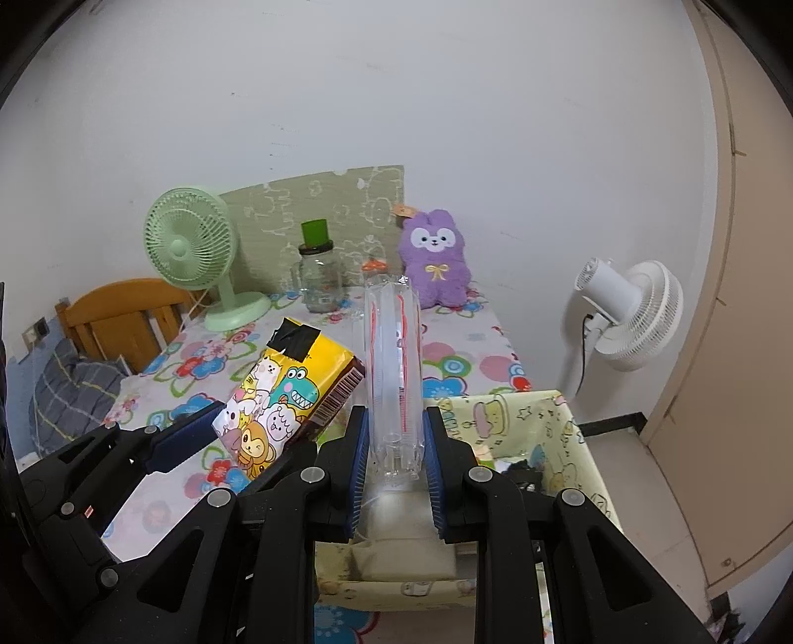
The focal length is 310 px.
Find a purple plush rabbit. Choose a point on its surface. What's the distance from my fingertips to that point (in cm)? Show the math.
Where the fingertips would meet: pixel (396, 423), depth ≈ 12.9 cm
Purple plush rabbit: pixel (430, 244), depth ≈ 58.7 cm
Ahead = object depth - fingertip depth = 58.7 - 12.9 = 45.8 cm
Right of the fingertips ≈ 7.3 cm
Down from the fingertips ≈ -22.5 cm
Straight-line distance = sqrt(ahead^2 + right^2 + down^2) = sqrt(45.8^2 + 7.3^2 + (-22.5)^2) = 51.5 cm
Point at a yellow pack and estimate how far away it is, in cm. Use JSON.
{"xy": [304, 376], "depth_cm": 12.6}
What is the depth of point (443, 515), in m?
0.07
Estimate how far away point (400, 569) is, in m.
0.18
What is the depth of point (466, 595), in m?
0.12
